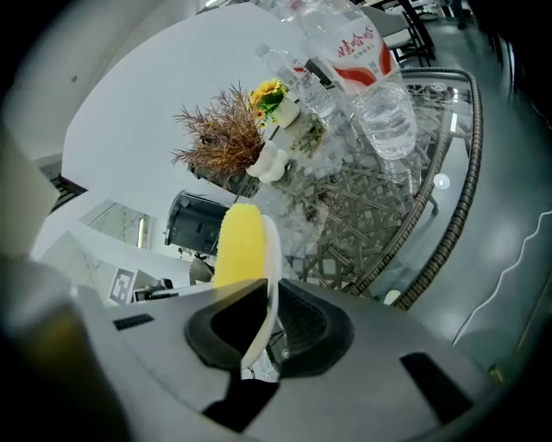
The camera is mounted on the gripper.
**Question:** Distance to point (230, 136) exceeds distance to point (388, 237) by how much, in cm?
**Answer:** 11.3 centimeters

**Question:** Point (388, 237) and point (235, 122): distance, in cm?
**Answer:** 31.9 centimeters

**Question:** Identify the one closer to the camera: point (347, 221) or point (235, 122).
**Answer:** point (347, 221)

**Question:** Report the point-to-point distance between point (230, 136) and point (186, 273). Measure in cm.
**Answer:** 170.0 centimeters

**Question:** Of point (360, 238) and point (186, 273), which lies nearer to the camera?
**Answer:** point (360, 238)

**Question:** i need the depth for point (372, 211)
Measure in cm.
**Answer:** 14.9 centimeters

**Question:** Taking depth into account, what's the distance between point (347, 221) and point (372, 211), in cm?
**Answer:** 3.8 centimeters

